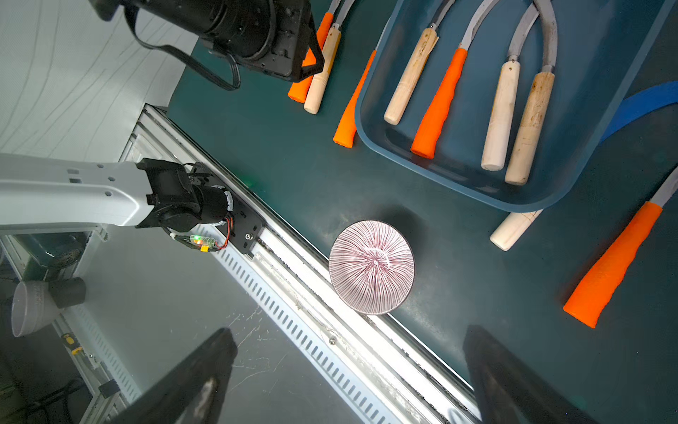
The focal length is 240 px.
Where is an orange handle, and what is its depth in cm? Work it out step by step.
Location: (429, 130)
Edges: (421, 155), (457, 49)
Apparent span = √((457 - 421)² + (155 - 49)²) = 112 px
Actual span ≈ 14.3 cm
Distance = focal length · actual span / apparent span = 240 · 14.3 / 112 = 30.6 cm
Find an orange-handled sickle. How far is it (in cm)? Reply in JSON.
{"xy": [297, 93], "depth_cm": 38.8}
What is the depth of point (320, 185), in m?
0.394
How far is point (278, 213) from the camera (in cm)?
41.9
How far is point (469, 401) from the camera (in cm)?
30.8
